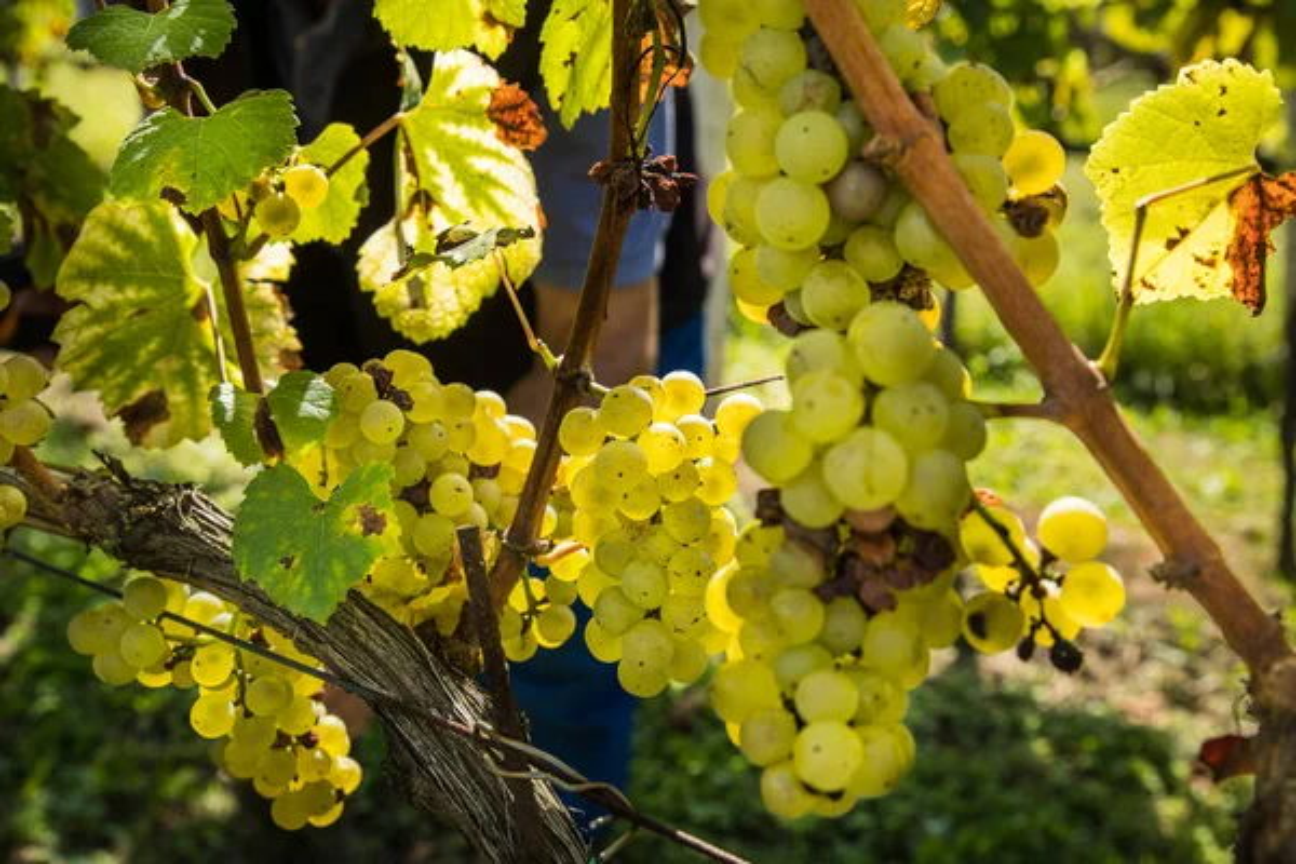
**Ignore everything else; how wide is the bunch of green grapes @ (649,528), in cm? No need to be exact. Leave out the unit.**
6

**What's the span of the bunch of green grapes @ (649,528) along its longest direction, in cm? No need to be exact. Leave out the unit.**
12

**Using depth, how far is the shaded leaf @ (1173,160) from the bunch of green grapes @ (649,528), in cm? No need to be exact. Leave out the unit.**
23

